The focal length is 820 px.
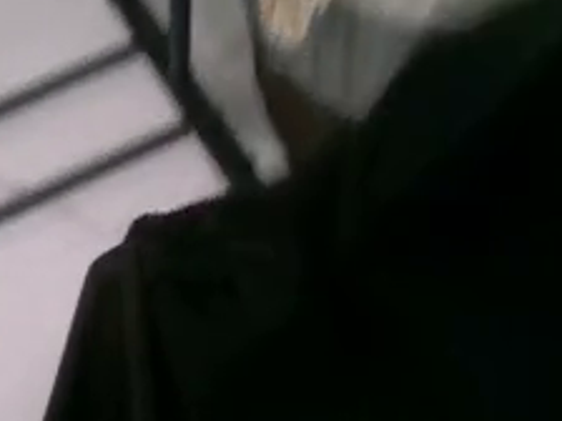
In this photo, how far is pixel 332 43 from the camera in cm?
77.5

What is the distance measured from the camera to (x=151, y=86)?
1.05 metres

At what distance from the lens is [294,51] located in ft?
2.68

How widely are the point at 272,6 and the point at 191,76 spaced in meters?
0.37

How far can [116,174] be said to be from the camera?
97.9 cm

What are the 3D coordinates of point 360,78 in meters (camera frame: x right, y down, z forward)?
(0.068, -0.121, 0.809)

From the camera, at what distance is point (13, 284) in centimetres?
89.2

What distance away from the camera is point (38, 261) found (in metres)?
0.91

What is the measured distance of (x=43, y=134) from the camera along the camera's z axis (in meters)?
1.00

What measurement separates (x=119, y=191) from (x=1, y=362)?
0.25 meters

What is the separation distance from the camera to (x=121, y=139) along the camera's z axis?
3.299ft

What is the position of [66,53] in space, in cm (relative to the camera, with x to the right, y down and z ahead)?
(-28.1, -20.9, 106.4)

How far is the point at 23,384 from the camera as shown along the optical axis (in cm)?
83.7

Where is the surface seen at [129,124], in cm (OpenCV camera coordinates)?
(-18.9, -10.9, 101.9)
